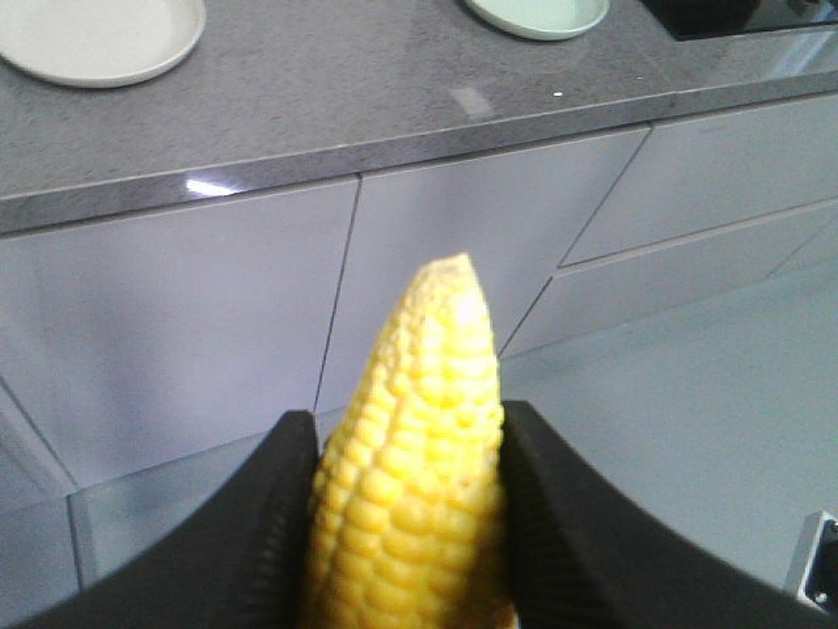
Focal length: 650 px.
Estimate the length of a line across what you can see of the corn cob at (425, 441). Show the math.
Physical span ≈ 2.9 cm
Edges: (329, 441), (500, 441)
Span in the image = 500 - 329 = 171 px
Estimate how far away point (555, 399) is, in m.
1.53
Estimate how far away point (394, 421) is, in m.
0.10
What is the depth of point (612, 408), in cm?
154.7
